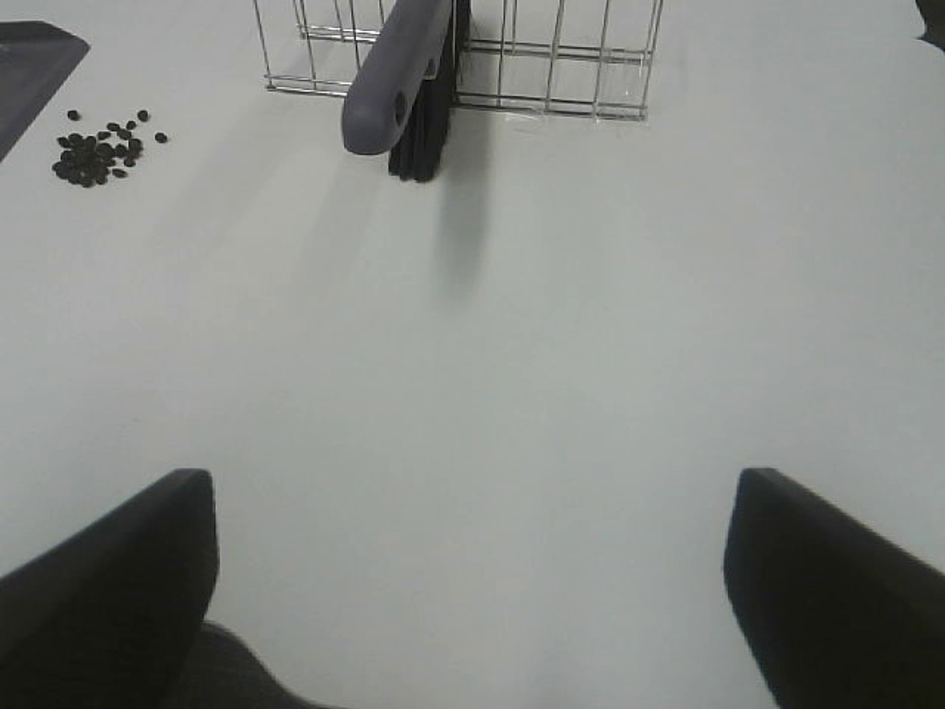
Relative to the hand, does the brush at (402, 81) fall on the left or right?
Left
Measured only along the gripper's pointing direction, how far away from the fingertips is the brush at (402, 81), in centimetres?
28.7 cm
